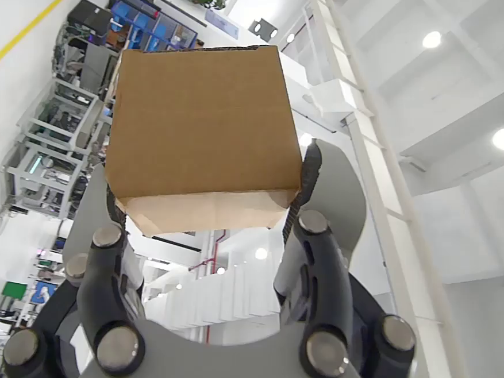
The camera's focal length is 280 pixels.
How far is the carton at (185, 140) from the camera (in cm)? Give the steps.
Actual size: about 7.7 cm
Edge pixels: (109, 143), (297, 138)
Size in the image = sqrt((297 - 109)^2 + (143 - 138)^2) = 188 px
Depth = focal length * actual size / size in the image = 280 * 7.7 / 188 = 11.5 cm
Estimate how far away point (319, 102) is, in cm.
484.2
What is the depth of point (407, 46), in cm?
421.2
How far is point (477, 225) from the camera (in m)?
2.909
